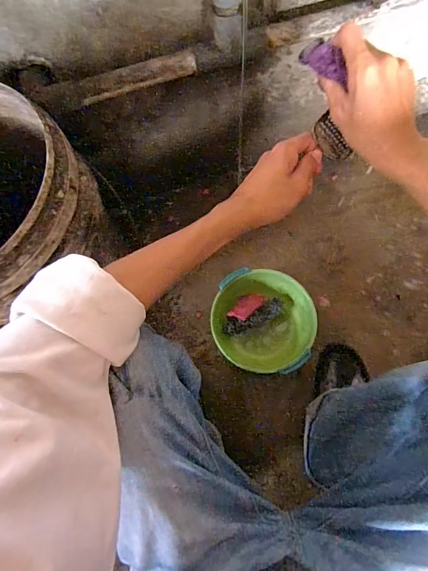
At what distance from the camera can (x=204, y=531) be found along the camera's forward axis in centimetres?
35.7

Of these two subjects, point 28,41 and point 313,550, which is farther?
point 28,41

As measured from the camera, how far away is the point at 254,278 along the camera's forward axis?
0.746 metres

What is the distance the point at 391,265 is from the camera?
32.66 inches

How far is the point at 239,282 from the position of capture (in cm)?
74.1

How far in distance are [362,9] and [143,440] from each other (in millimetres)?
672

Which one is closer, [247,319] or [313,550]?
[313,550]

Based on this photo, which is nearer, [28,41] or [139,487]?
[139,487]

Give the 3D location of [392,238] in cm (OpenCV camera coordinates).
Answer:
(42.3, -11.1, 84.5)

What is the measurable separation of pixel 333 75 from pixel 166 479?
44.0 centimetres

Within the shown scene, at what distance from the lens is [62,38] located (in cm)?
49.0

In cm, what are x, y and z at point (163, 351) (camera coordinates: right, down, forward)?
(-4.7, 6.1, 33.2)

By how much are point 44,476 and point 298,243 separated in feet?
2.449

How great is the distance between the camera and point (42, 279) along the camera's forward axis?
291mm

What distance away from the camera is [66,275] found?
27.9 centimetres

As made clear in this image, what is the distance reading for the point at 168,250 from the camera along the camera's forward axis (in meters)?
0.321

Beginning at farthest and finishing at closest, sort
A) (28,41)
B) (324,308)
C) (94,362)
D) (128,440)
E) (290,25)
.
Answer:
(324,308) > (290,25) > (28,41) > (128,440) > (94,362)

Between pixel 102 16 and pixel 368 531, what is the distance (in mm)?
694

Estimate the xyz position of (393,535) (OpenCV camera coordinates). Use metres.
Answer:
(0.177, 0.245, 0.351)

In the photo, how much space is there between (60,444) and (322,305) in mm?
681

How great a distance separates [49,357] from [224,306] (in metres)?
0.507

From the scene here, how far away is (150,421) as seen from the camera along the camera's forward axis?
30.9 cm

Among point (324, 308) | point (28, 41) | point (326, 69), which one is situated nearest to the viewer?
point (326, 69)
